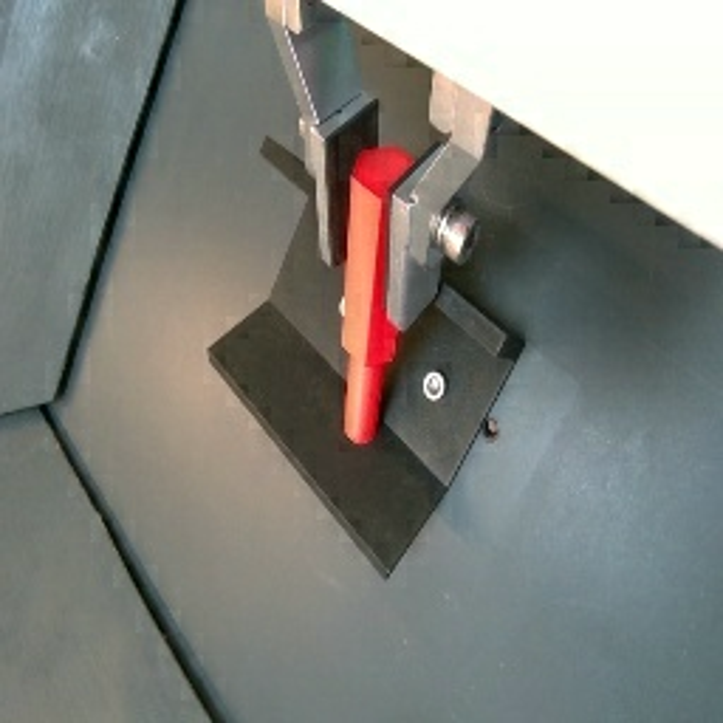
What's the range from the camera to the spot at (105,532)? 0.308 m, roughly.
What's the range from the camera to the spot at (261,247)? 0.252 m, roughly.
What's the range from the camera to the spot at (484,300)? 0.193 m, roughly.
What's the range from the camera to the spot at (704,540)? 0.156 m, roughly.
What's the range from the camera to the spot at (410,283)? 0.133 m, roughly.
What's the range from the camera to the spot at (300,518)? 0.237 m, roughly.
